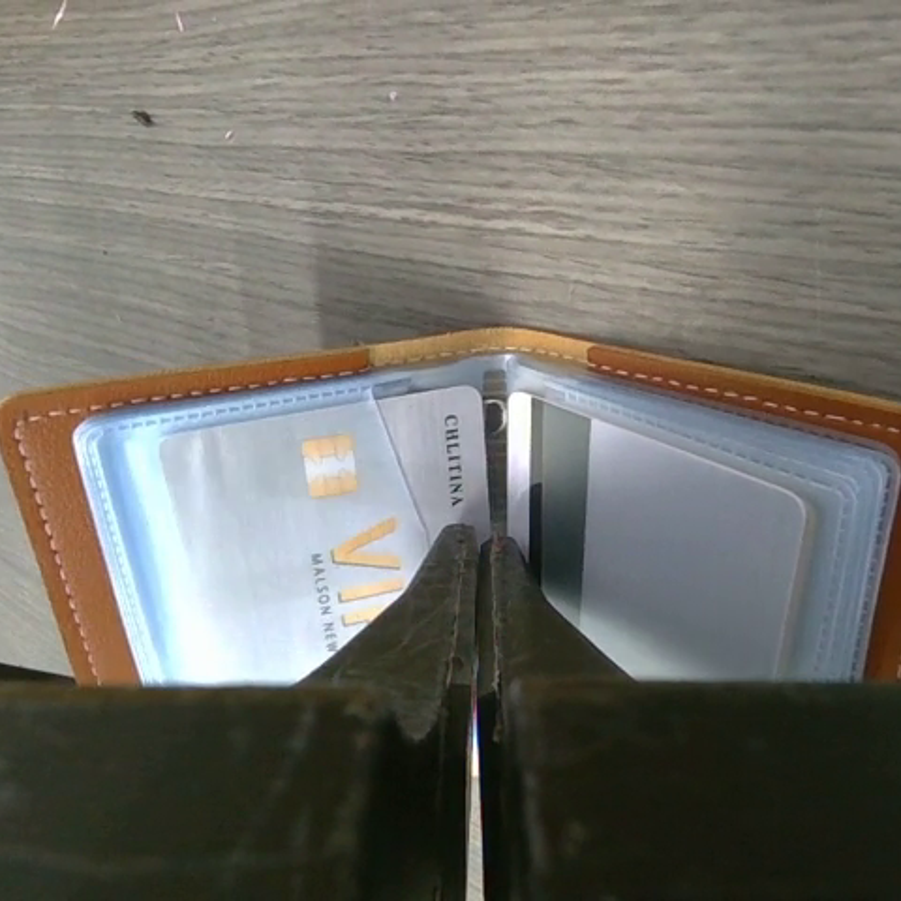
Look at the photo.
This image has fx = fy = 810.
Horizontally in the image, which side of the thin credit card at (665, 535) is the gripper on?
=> left
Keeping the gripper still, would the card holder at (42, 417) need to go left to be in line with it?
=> no
